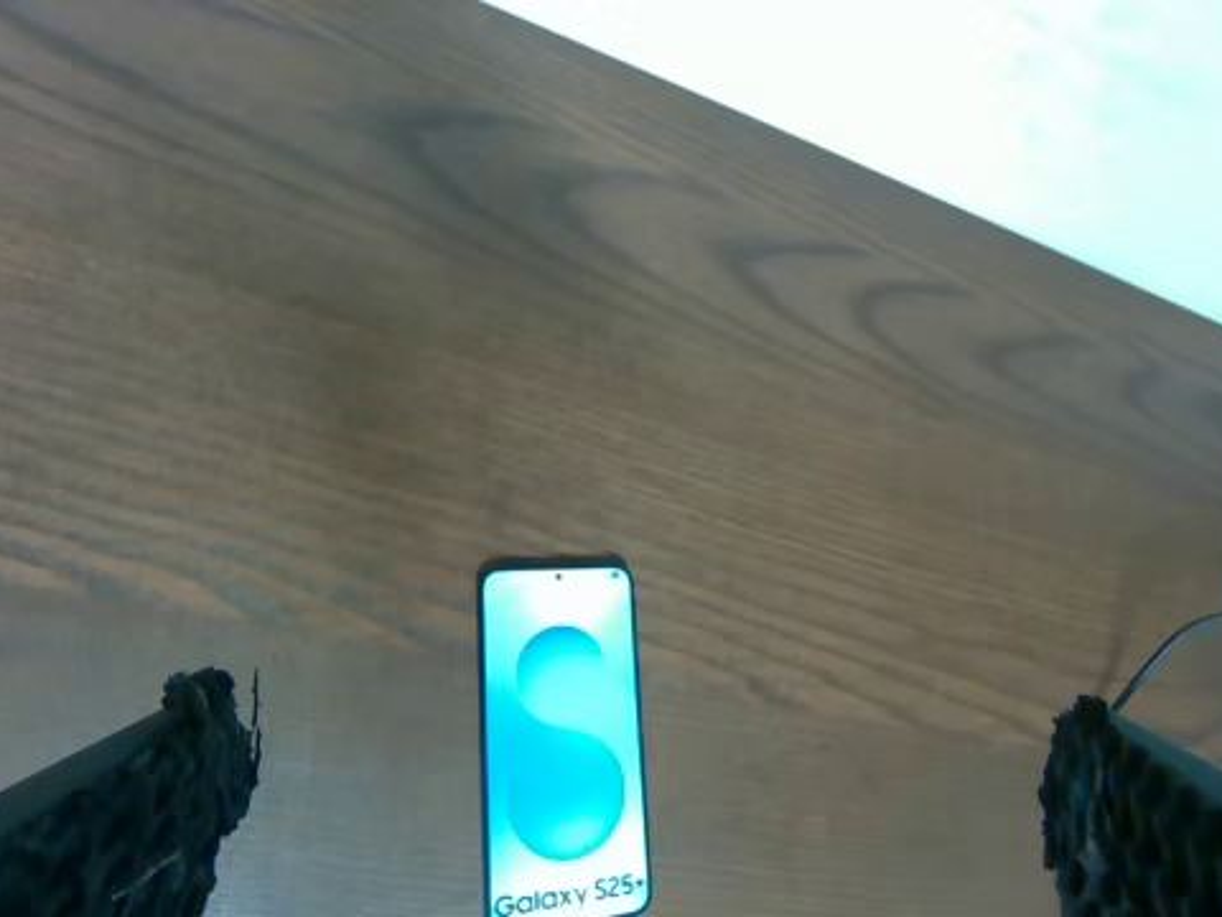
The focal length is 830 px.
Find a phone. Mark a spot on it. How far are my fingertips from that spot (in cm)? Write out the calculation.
Where the fingertips would meet: pixel (640, 752), depth ≈ 9.5 cm
Phone: pixel (558, 673), depth ≈ 38.0 cm
Forward = object depth − fingertip depth = 38.0 − 9.5 = 28.5 cm
Right of the fingertips ≈ -4.0 cm
Down from the fingertips ≈ 6.5 cm
Total distance = √(forward² + right² + down²) = √(28.5² + (-4.0)² + 6.5²) = 29.5 cm
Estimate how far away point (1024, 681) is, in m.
0.497
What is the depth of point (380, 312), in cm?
39.5
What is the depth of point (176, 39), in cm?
38.7
